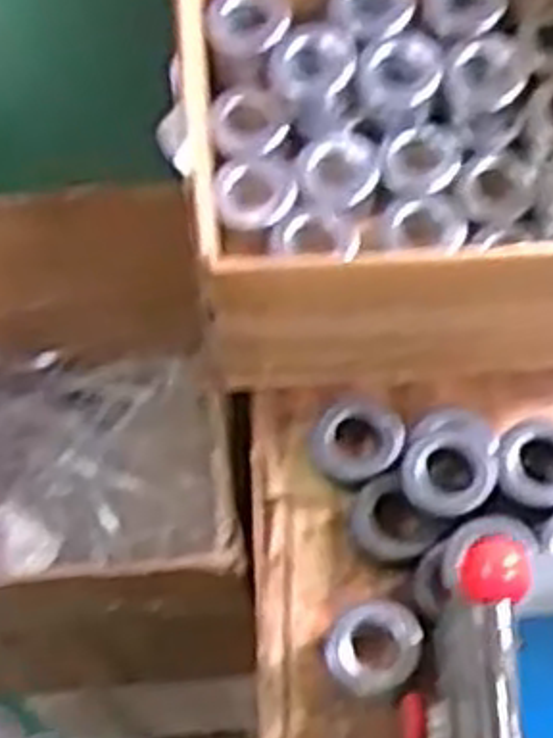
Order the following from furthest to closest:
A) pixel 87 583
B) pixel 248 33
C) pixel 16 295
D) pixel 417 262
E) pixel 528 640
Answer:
pixel 16 295, pixel 248 33, pixel 87 583, pixel 417 262, pixel 528 640

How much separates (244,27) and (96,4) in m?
1.278

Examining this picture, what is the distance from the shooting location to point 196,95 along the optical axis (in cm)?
87.7

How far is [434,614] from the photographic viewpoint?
85.9 centimetres

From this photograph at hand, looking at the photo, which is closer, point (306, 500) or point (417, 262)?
point (417, 262)

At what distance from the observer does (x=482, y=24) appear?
3.321ft

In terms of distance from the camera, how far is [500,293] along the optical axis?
0.845 m

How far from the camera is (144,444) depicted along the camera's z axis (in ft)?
3.896

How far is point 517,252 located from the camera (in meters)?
0.826

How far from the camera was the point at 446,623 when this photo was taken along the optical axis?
827 mm

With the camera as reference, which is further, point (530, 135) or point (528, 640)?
point (530, 135)

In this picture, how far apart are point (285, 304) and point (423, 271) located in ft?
0.300

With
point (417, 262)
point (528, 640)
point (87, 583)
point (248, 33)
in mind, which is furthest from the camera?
point (248, 33)

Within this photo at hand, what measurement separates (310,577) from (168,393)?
0.344m

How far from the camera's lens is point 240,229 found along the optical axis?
0.984 metres

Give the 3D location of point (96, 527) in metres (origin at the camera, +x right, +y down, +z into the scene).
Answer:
(-0.154, 0.136, 1.124)

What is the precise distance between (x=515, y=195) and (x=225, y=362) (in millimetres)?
257

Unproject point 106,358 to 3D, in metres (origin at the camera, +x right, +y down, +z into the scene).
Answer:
(-0.154, -0.009, 1.209)

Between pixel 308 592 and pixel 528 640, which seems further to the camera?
pixel 308 592

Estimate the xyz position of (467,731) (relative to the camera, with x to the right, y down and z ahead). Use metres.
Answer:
(0.113, 0.214, 0.761)

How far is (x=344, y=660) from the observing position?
836mm

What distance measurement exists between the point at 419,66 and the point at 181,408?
384 millimetres

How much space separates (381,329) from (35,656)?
0.463m
